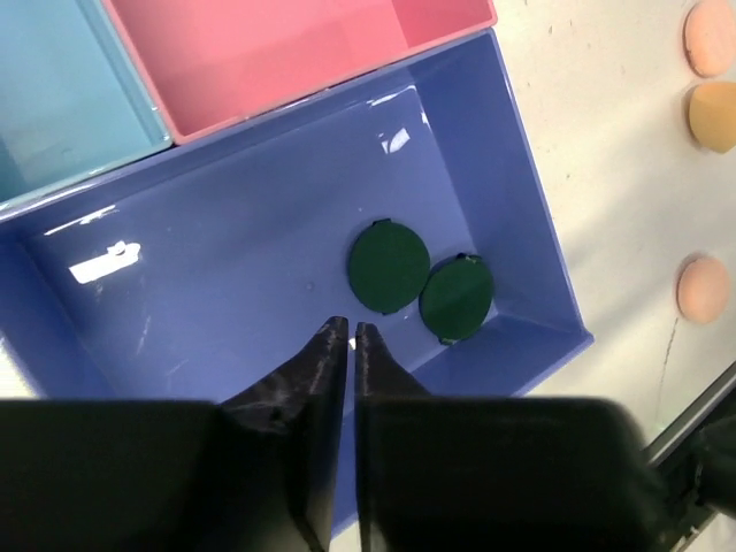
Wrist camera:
If the robot pushed the dark green disc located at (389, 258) sideways toward the peach egg-shaped sponge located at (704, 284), would it push to the right or left, as seen by the camera?
A. left
B. right
B. right
Viewed from the camera, which direction does the peach egg-shaped sponge move if it trades places with the dark green disc: right or left?
A. right
B. left
B. left
Does `assert z(the peach egg-shaped sponge) >= z(the dark green disc)` pass, with z the distance along the camera's optical axis?
A. no
B. yes
B. yes
For which would a laser rangefinder at the camera measure a shorter light flight time: the dark green disc or the peach egg-shaped sponge?
A. the dark green disc
B. the peach egg-shaped sponge
A. the dark green disc
